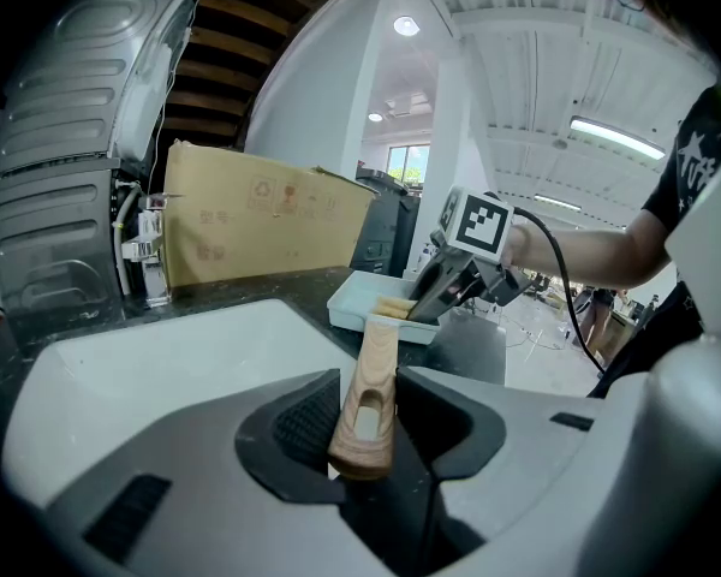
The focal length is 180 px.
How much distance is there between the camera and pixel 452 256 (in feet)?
0.728

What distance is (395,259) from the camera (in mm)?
1529

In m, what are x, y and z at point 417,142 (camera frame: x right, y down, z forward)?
(1.391, -3.582, 3.571)

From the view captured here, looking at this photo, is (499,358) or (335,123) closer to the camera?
(499,358)

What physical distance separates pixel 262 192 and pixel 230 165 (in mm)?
86

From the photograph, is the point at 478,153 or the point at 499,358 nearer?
the point at 499,358

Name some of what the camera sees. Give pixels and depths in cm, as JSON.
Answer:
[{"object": "wooden handle", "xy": [370, 379], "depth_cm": 11.7}]

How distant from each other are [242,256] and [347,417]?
0.399 meters

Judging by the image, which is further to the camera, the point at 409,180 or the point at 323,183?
the point at 409,180

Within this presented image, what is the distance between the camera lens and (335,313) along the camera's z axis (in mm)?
253

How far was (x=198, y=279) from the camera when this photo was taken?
315mm

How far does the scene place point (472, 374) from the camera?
19.7 cm

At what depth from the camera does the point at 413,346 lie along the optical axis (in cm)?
24.4

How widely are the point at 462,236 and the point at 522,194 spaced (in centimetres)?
412.1

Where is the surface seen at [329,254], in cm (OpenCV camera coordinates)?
(-9.5, -10.6, 55.1)

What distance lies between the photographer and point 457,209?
6.69 inches

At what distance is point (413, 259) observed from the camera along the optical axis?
4.732 feet

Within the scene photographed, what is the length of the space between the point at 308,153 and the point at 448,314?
102.0cm
